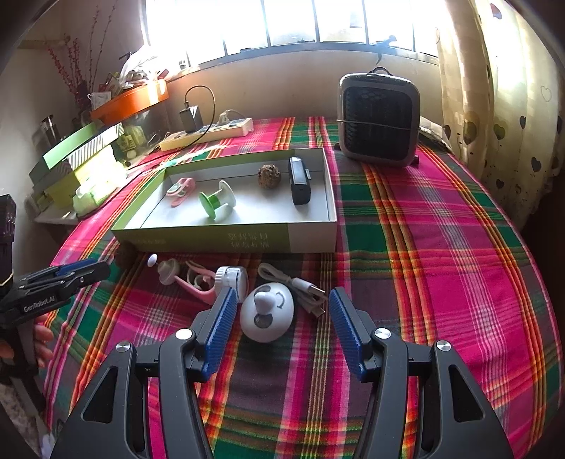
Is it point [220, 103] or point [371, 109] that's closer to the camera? point [371, 109]
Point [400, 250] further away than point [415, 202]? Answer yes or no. no
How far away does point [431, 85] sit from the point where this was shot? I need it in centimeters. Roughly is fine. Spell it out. thirty-nine centimetres
